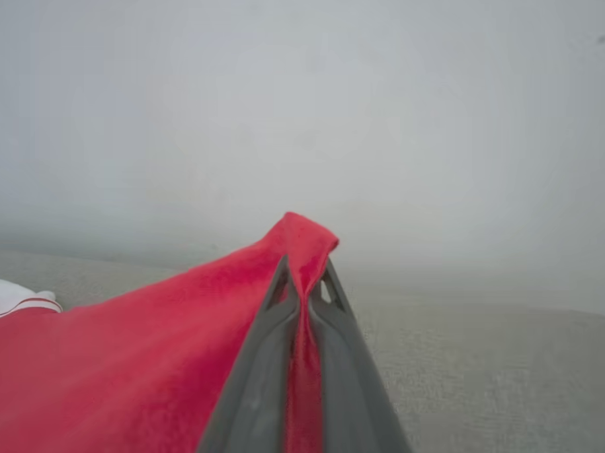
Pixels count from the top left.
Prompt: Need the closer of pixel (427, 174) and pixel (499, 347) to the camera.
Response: Pixel (499, 347)

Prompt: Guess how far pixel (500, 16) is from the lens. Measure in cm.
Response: ~27.3 centimetres

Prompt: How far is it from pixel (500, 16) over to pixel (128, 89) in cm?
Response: ~37.1 centimetres

